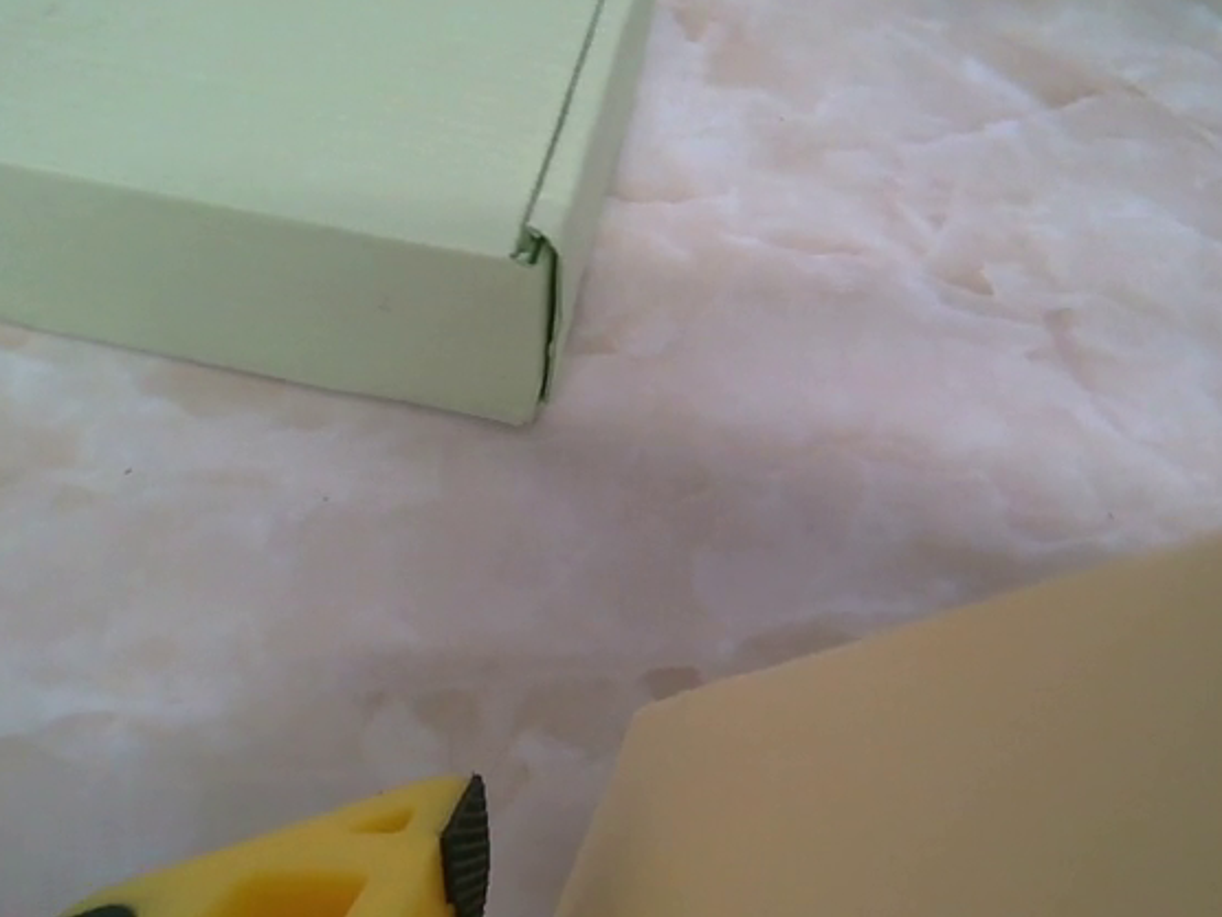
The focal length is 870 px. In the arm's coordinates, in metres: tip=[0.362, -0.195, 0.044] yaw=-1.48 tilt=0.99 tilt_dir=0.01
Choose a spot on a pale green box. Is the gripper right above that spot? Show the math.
Pale green box: at (319, 179)
Where the gripper would land: (586, 861)
Offset right in the image ≈ -0.046 m
Offset up in the image ≈ 0.089 m
Image right, in the arm's axes = (cos(yaw), sin(yaw)) = (cos(-1.48), sin(-1.48)) = (0.091, -0.996)
Image up, in the arm's axes = (-sin(yaw), cos(yaw)) = (0.996, 0.091)
Move = offset right × image right + offset up × image up = -0.046 × (0.091, -0.996) + 0.089 × (0.996, 0.091) = (0.084, 0.054) m
Target = tip + move = (0.362, -0.195) + (0.084, 0.054) = (0.446, -0.141) m
Length of the move = √(0.084² + 0.054²) = 0.100 m
Lined up (within 0.02 m)? 0.100 ≥ 0.02, so no
